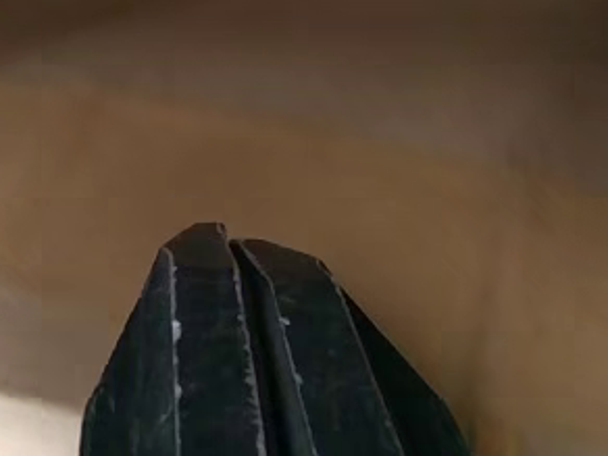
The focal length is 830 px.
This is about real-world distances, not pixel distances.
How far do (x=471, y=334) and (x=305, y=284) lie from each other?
1.27 inches

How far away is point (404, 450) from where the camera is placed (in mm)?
65

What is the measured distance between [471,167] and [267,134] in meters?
0.032

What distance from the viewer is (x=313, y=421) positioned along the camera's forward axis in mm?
64

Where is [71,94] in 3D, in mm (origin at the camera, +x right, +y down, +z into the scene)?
(-42, -24, 146)

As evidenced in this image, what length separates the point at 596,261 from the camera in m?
0.110

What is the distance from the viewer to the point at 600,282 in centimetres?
10.7

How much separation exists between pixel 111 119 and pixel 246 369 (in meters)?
0.083

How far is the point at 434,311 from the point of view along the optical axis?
105 mm

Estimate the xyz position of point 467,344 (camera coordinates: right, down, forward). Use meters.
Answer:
(0.018, 0.013, 0.101)

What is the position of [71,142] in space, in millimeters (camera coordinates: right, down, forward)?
(-39, -14, 134)

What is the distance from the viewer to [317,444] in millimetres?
63

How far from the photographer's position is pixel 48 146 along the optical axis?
0.134 m

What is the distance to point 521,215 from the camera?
0.117 meters

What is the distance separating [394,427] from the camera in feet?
0.218

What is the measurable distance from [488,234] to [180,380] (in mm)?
61

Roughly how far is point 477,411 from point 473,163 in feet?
0.146
